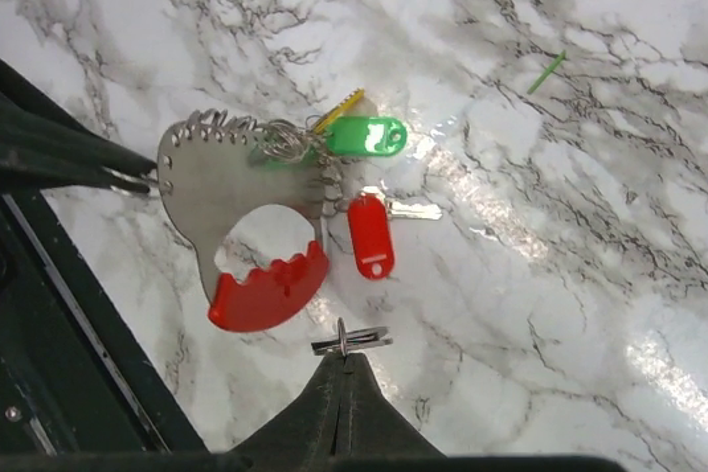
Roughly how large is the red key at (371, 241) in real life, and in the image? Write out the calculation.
Physical span ≈ 4.7 cm
Endpoints: (363, 194), (378, 279)
Span in the image = √((378 - 363)² + (279 - 194)²) = 86 px
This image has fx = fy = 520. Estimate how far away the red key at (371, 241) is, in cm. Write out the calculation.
Depth = focal length · physical span / span in the image = 520 · 4.7 / 86 = 28.4 cm
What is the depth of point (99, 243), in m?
0.36
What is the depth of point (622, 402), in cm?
24.9
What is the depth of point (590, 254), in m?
0.26
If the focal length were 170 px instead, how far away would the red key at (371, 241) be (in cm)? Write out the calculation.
Depth = focal length · physical span / span in the image = 170 · 4.7 / 86 = 9.3 cm
